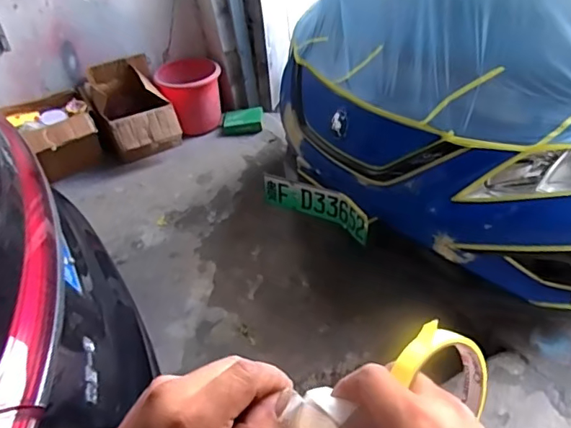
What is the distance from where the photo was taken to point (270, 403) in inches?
11.78

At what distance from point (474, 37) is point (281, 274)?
1.194 meters

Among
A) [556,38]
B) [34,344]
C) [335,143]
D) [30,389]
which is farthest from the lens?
[335,143]

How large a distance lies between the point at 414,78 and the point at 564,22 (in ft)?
1.413

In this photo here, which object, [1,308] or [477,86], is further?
[477,86]

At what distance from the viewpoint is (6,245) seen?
80.0 cm

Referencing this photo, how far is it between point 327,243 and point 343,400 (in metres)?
1.937

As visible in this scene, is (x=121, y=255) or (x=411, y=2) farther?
(x=121, y=255)

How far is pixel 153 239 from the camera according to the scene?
7.950 feet

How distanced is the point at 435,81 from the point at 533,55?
0.889 ft

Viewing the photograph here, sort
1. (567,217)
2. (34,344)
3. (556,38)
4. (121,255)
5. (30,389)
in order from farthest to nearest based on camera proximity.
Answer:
(121,255)
(567,217)
(556,38)
(34,344)
(30,389)

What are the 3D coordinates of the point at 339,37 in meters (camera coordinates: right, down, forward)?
(0.215, -0.686, 1.945)

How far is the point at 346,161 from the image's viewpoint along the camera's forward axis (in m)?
1.777

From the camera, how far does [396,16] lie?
1.598 meters

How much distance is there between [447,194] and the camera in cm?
152.7

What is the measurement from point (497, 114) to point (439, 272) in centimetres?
72.2

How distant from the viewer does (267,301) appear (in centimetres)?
203.0

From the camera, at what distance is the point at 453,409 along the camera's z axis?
0.277m

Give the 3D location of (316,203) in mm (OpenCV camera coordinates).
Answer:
(123, -41, 1927)

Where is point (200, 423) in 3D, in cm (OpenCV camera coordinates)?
(-4.3, 10.8, 26.8)

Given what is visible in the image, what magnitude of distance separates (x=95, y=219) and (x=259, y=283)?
3.076ft

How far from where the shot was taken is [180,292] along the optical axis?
80.14 inches

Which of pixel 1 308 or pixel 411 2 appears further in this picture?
pixel 411 2
